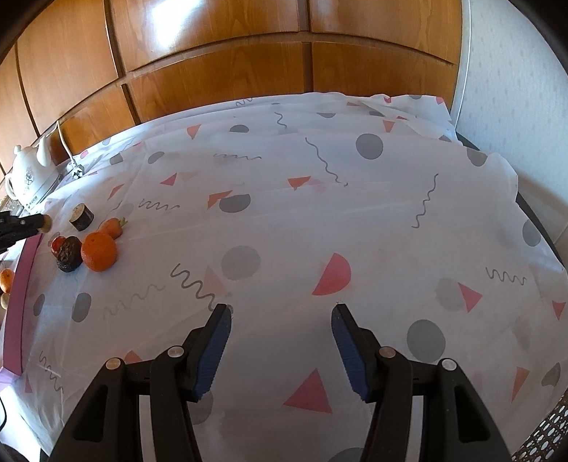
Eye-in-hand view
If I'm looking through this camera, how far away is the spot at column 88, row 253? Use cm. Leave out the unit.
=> 14.3
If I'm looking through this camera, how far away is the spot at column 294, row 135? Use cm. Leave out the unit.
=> 25.0
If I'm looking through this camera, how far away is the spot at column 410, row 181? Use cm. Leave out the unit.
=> 20.8
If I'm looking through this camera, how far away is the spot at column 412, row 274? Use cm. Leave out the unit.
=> 14.3
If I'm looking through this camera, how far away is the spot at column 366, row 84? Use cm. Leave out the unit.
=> 37.8
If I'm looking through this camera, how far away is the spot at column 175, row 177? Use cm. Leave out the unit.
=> 25.7
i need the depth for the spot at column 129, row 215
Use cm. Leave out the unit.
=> 21.6
